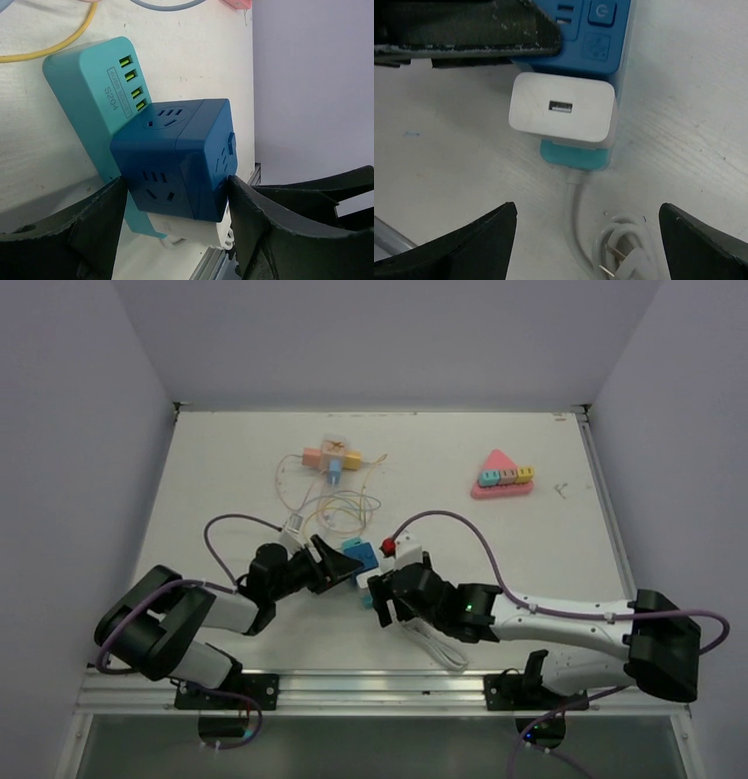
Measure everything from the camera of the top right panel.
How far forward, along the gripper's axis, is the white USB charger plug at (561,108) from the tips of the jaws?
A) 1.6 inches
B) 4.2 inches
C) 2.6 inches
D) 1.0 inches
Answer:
A
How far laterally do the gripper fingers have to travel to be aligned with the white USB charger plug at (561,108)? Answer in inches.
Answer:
0.5 inches left
